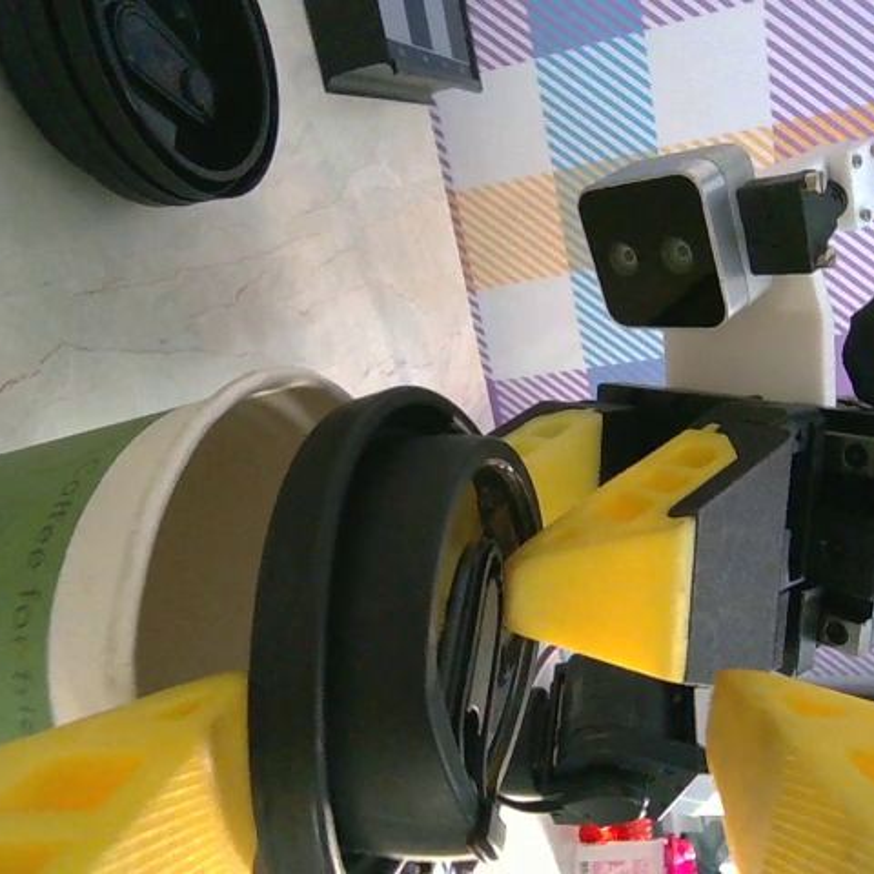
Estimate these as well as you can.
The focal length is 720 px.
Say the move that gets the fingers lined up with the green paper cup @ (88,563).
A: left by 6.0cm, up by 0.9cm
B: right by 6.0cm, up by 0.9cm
A
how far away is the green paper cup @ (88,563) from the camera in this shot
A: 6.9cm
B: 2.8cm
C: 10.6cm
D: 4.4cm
C
